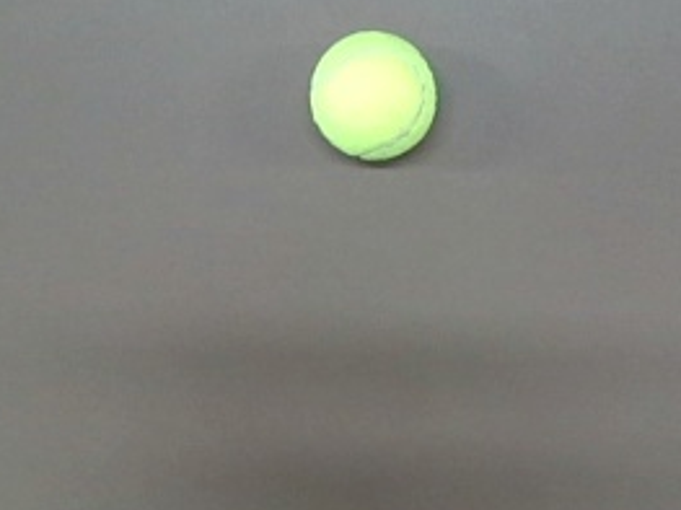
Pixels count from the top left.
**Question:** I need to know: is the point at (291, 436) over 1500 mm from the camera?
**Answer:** no

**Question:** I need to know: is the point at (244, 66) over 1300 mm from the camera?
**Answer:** no

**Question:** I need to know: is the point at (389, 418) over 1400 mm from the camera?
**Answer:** no

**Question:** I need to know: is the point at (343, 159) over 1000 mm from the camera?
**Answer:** no

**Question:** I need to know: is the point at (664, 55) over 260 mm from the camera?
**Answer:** yes

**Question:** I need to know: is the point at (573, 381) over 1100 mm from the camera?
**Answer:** no

